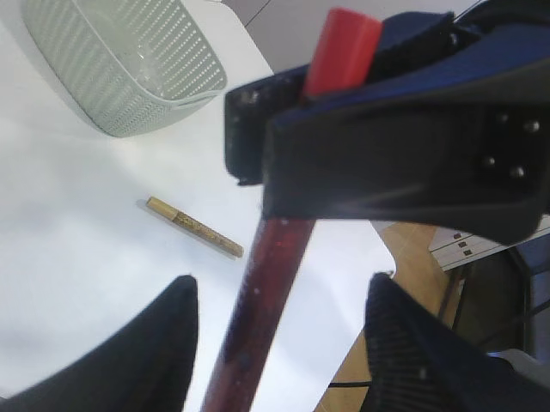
Please verify whether the lens is less than 300 millimeters from the spot at pixel (52, 67). Yes or no? -> no
What's the distance from my viewpoint to the spot at pixel (503, 161)? -> 87 millimeters
What is the distance between the camera and the spot at pixel (478, 385)? -> 68 millimeters
Depth reading at the spot at pixel (168, 260)? -> 429 millimeters
